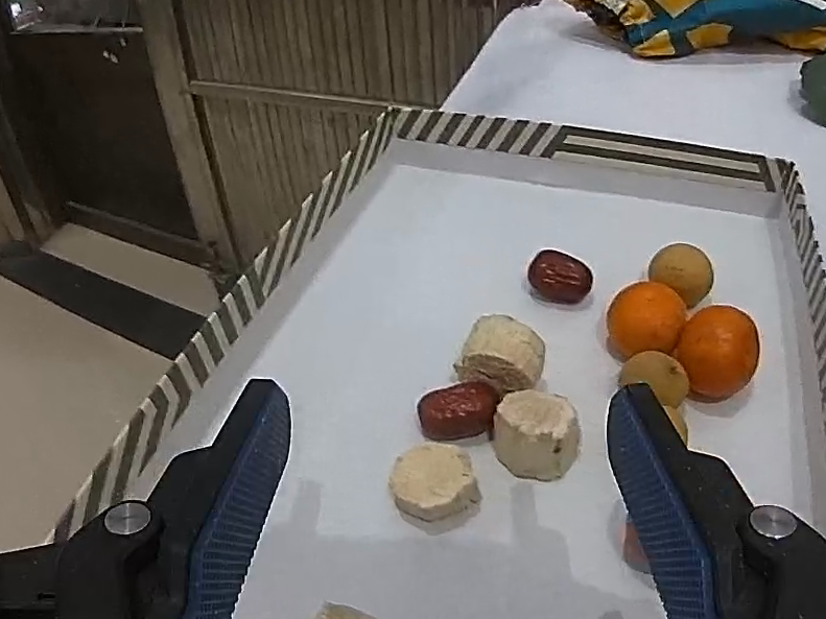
The pale round slice at (x=433, y=481) less wide than 0.04 meters? Return a boolean. Answer: True
Tell me the distance from the viewpoint to the pale round slice at (x=433, y=481). Roughly is fine. Answer: ~0.19 meters.
What's the depth to the striped cardboard tray? Roughly is fine. Answer: ~0.35 meters.
What's the straight distance from the pale round slice at (x=433, y=481) over to the striped cardboard tray at (x=451, y=151)? Roughly is fine. Answer: ~0.20 meters.
